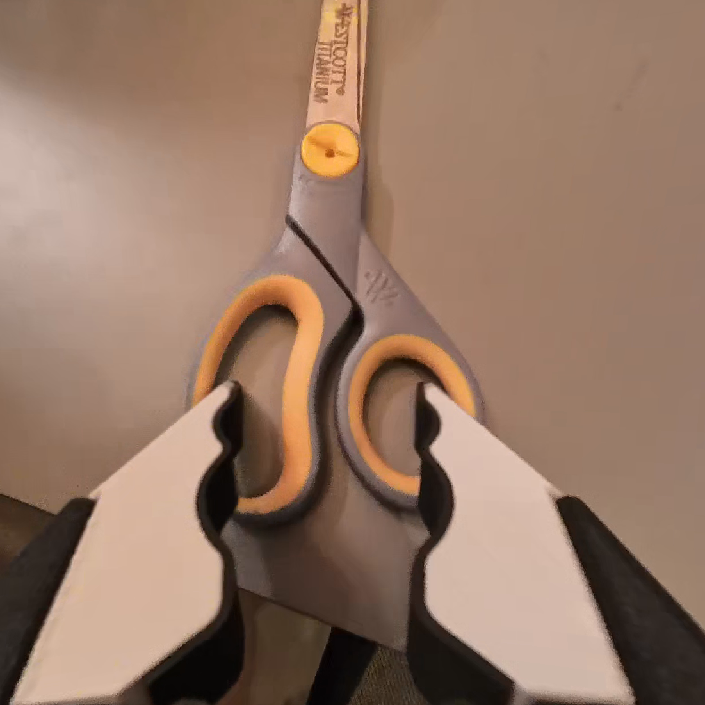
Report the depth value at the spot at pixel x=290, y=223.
15.9 centimeters.
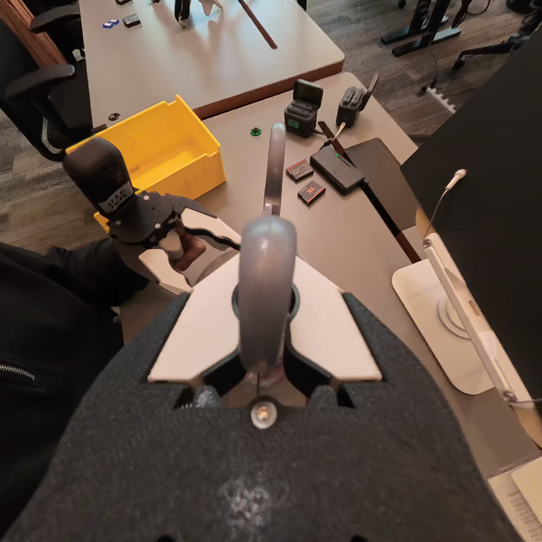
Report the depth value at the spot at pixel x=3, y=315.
28.6 centimeters.
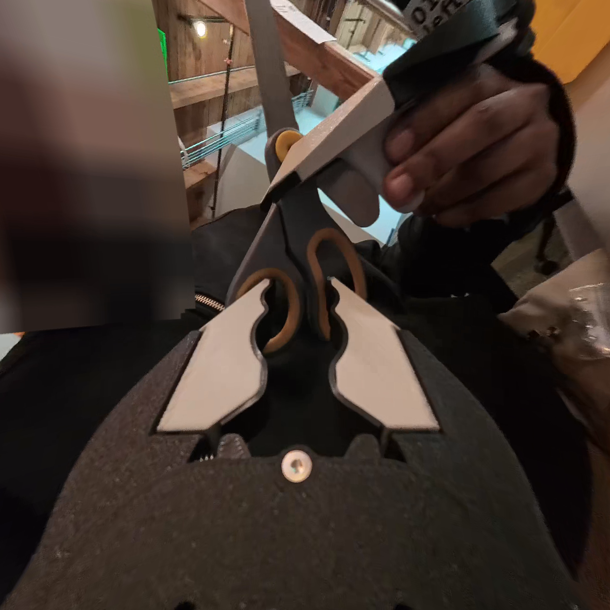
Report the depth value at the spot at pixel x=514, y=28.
12.3 centimeters.
